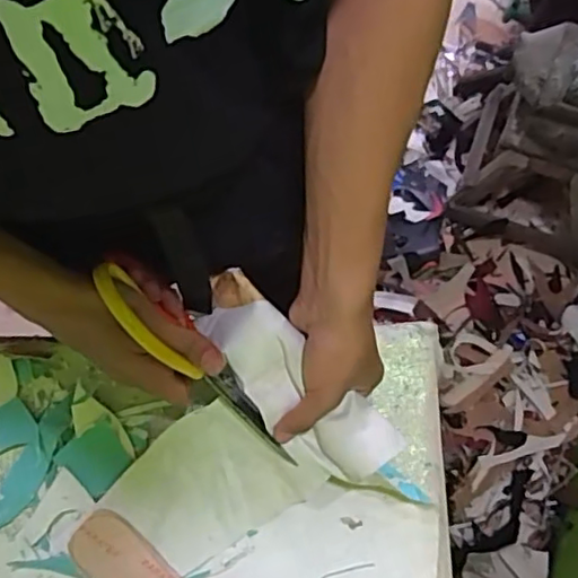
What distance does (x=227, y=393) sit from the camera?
0.524 metres

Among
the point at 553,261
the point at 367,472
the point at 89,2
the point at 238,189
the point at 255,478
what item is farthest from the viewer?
the point at 553,261

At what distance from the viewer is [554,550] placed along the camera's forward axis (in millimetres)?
1138

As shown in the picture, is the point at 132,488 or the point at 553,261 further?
the point at 553,261

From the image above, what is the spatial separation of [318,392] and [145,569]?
0.698ft

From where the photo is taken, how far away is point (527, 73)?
1.038m

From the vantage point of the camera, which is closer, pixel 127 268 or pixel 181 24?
pixel 181 24

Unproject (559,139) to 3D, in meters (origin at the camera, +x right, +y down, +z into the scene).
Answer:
(0.430, -0.238, 1.110)

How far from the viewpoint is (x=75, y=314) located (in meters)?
0.462

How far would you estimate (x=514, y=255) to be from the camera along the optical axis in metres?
1.467

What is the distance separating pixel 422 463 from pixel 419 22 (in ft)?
1.179

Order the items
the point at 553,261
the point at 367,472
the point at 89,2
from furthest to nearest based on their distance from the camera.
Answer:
1. the point at 553,261
2. the point at 367,472
3. the point at 89,2

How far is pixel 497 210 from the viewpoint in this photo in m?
1.486

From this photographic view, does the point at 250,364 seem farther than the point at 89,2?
Yes

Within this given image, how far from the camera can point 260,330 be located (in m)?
0.511

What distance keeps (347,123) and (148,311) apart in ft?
0.592

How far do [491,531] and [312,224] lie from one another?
3.011 ft

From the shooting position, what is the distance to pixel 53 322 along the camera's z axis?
460mm

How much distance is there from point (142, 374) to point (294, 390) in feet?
0.384

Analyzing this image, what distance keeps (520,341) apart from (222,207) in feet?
3.416

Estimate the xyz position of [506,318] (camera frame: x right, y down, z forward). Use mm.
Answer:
(435, 60, 1391)

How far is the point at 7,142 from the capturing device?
0.339m

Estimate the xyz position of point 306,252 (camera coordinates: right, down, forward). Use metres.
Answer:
(0.012, -0.025, 0.479)
